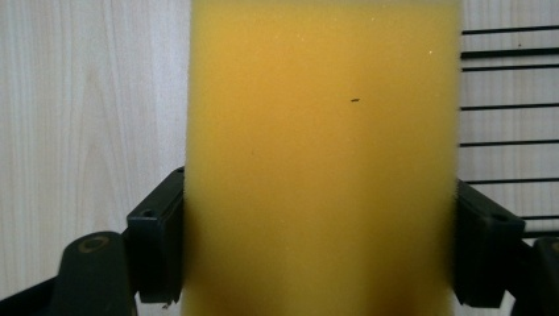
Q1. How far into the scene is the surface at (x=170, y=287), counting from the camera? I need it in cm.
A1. Approx. 6.8 cm

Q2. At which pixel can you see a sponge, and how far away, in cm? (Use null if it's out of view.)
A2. (x=322, y=158), 5.9 cm

